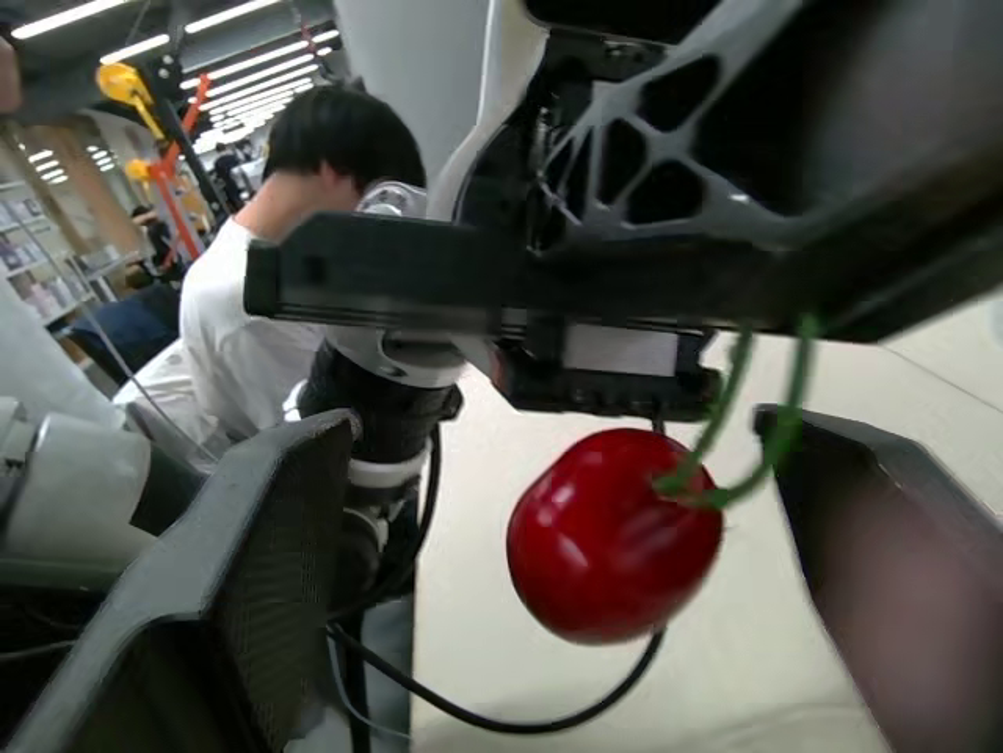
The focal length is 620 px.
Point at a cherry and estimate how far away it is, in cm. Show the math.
Location: (615, 535)
Edge pixels: (547, 470), (681, 604)
Size in the image = sqrt((681 - 547)^2 + (604 - 470)^2) = 190 px
Physical size: about 2.5 cm
Distance = focal length * physical size / size in the image = 620 * 2.5 / 190 = 8.2 cm
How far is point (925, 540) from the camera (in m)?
0.064
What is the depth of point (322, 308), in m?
0.090
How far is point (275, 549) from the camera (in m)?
0.068
